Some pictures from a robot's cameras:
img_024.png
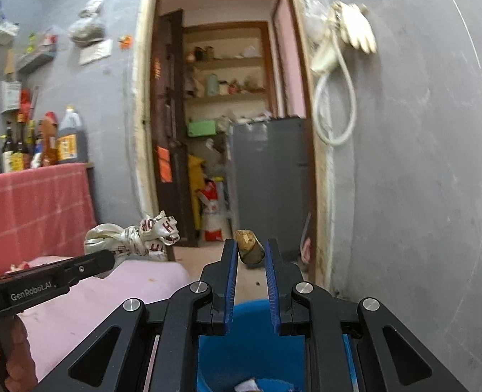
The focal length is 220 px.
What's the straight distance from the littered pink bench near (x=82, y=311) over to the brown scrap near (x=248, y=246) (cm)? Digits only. 30.9
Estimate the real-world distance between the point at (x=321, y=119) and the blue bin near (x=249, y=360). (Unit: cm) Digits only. 82.3
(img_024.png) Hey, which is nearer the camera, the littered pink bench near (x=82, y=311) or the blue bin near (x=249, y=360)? littered pink bench
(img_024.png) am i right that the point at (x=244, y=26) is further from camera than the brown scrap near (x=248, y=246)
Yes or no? Yes
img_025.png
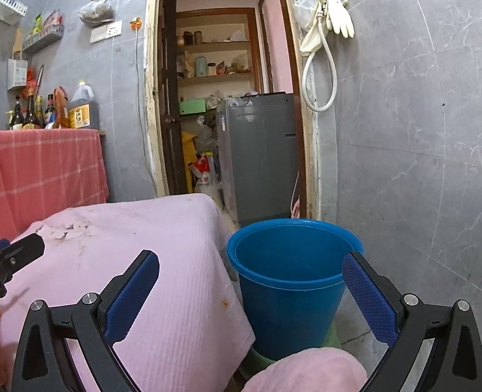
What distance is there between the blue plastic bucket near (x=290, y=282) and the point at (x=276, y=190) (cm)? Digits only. 111.6
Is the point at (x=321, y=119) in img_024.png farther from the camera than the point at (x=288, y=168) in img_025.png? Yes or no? No
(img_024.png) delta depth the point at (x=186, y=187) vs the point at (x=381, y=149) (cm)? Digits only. 101.2
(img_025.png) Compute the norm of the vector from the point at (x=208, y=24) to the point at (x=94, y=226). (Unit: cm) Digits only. 246.1
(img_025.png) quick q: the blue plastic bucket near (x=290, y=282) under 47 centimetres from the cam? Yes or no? Yes
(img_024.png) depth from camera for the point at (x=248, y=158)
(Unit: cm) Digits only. 114.6
